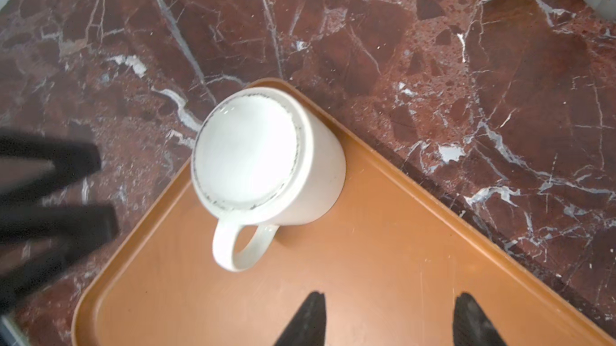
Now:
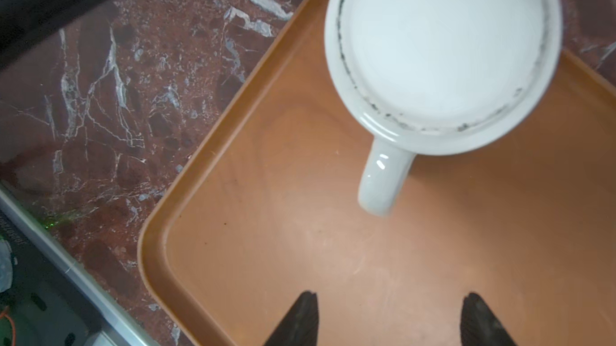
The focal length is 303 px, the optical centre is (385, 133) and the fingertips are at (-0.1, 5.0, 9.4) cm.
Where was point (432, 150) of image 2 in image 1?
[240, 222]
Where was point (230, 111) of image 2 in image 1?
[157, 205]
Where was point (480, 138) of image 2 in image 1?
[265, 214]
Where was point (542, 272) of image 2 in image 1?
[373, 314]
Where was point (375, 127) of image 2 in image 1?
[213, 210]
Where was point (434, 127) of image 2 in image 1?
[239, 208]
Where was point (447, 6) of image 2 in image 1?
[250, 141]
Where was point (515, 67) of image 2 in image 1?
[282, 173]
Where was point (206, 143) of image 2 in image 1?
[136, 230]
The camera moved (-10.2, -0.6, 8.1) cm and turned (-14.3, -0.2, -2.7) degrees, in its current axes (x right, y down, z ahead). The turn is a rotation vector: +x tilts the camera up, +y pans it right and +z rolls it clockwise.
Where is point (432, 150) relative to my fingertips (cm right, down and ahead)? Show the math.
Match in image 1: (240, 222)
Lens distortion: small
Without the rotation = (240, 222) rotated by (14.3, 0.2, 2.7) degrees = (245, 137)
Shift in x = 245 - 432 = -187 px
Pixels from centre = 245 - 385 = -140 px
Depth = (focal length · move right - pixels from centre · move ahead) / shift = (303 · (-10.2) - (-140) · 8.1) / (-187) = (-3090.6 - (-1134)) / (-187) = -1956.6 / (-187) = 10.5 cm
Right of the camera = (x - centre x) · depth / focal length = (432 - 385) · 10.5 / 303 = 1.6 cm
Down from the camera = (y - centre y) · depth / focal length = (150 - 133) · 10.5 / 303 = 0.6 cm
From the fingertips = (right, down, depth) - fingertips = (1.6, 0.6, 10.5) - (-0.1, 5.0, 9.4) = (1.7, -4.4, 1.1) cm
Would the fingertips close on that exact spot? no
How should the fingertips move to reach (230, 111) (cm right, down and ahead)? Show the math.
Match in image 1: (157, 205)
Lens distortion: small
Without the rotation = (157, 205) rotated by (14.3, 0.2, 2.7) degrees = (163, 118)
Shift in x = 163 - 230 = -67 px
Pixels from centre = 163 - 385 = -222 px
Depth = (focal length · move right - pixels from centre · move ahead) / shift = (303 · (-10.2) - (-222) · 8.1) / (-67) = (-3090.6 - (-1798.2)) / (-67) = -1292.4 / (-67) = 19.3 cm
Right of the camera = (x - centre x) · depth / focal length = (230 - 385) · 19.3 / 303 = -9.9 cm
Down from the camera = (y - centre y) · depth / focal length = (111 - 133) · 19.3 / 303 = -1.4 cm
From the fingertips = (right, down, depth) - fingertips = (-9.9, -1.4, 19.3) - (-0.1, 5.0, 9.4) = (-9.8, -6.4, 9.9) cm
Would the fingertips close on that exact spot? no
